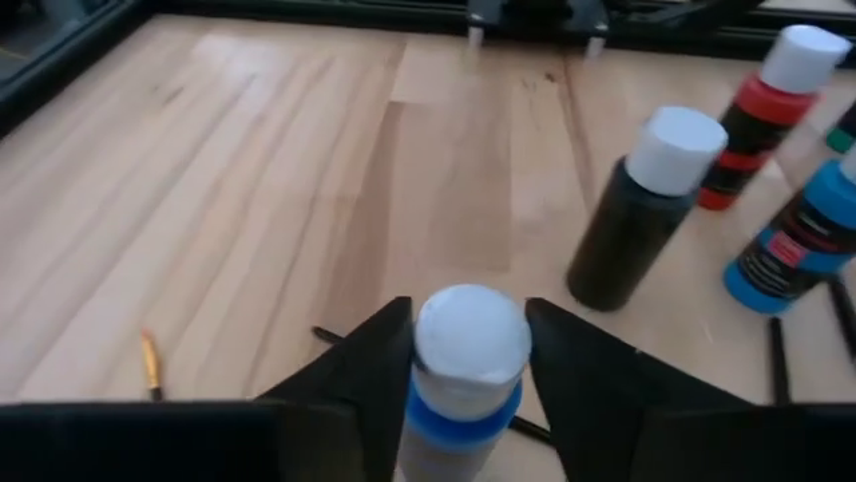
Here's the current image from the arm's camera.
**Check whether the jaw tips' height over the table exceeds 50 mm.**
yes

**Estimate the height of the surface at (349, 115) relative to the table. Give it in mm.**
0

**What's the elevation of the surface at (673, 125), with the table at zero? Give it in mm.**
98

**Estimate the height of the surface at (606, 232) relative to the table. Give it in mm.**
50

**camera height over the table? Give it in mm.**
186

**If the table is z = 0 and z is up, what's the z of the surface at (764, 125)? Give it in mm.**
61

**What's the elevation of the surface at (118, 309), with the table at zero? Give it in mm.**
0

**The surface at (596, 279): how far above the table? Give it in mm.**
21

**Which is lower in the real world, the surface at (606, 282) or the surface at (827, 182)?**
surface at (606, 282)

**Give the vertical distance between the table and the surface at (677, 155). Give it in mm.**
92

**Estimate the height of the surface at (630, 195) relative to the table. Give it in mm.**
72

